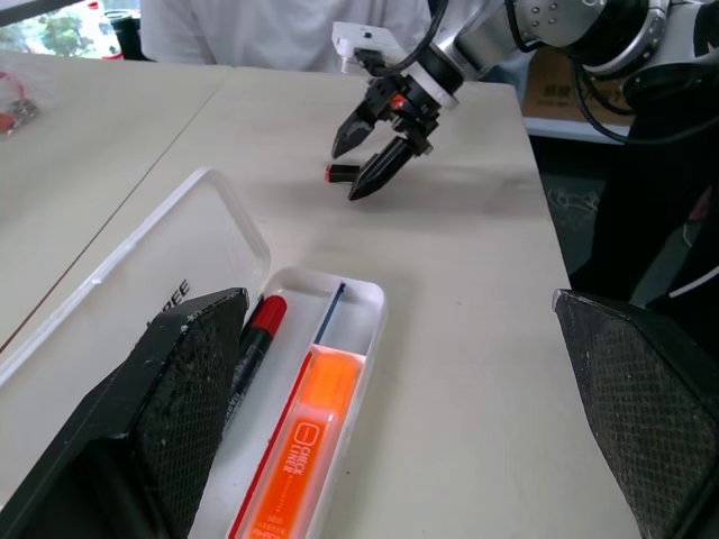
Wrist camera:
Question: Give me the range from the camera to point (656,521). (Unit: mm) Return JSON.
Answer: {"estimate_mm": 67}

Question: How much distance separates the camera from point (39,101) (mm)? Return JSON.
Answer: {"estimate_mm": 535}

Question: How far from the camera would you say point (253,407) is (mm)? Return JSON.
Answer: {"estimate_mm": 262}

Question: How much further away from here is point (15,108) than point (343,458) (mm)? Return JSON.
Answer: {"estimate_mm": 252}

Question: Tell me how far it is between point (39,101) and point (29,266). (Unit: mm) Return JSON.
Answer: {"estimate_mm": 313}

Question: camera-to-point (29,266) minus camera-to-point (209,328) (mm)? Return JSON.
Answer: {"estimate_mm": 261}

